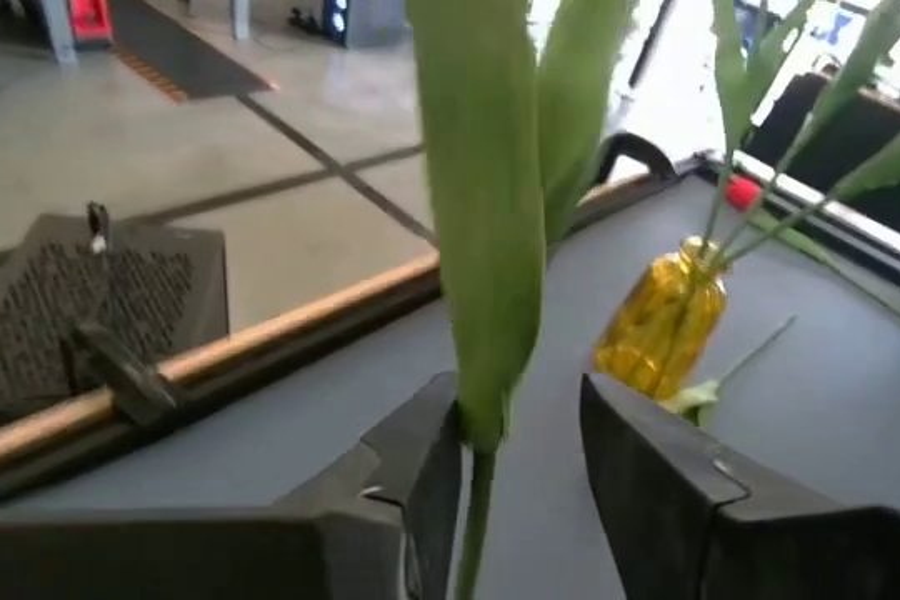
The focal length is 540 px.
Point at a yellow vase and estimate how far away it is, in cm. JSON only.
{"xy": [645, 352], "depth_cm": 35.8}
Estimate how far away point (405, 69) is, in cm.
306.4
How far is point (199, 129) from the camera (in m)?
2.077
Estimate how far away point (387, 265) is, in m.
1.729
